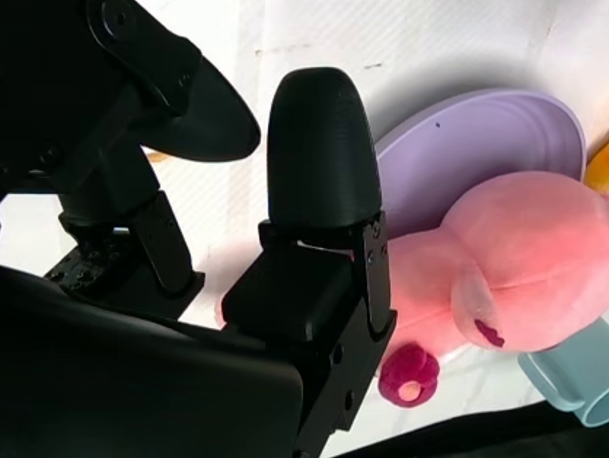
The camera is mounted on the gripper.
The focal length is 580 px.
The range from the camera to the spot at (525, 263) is 30 cm.
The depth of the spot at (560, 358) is 48 cm.
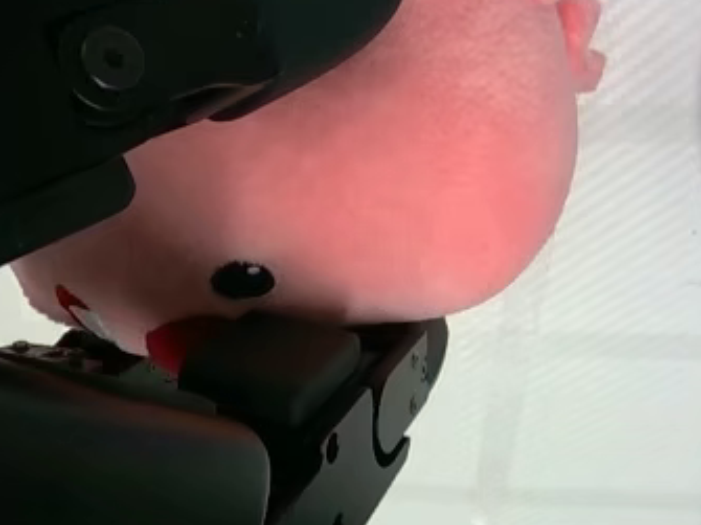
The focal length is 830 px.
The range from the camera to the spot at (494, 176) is 14 cm.
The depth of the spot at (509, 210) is 14 cm.
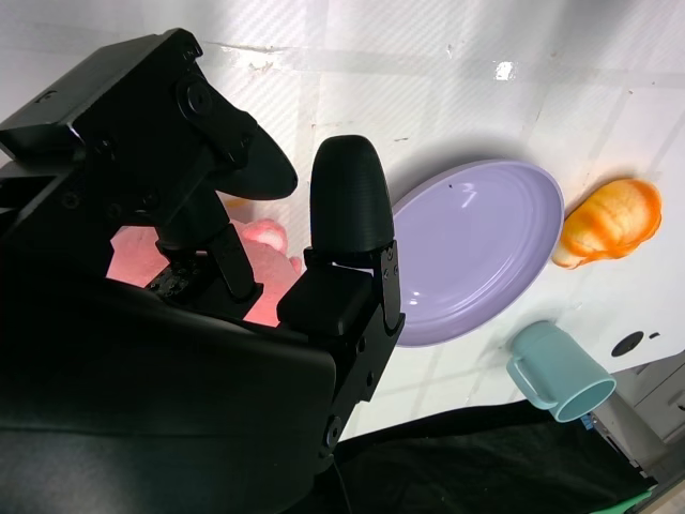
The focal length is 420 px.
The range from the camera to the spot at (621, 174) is 39 cm.
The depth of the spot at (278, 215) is 30 cm.
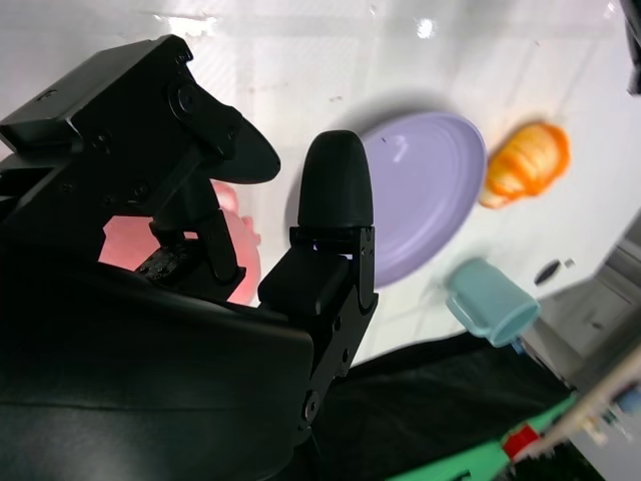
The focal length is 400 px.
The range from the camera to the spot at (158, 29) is 22 cm.
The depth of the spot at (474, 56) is 32 cm.
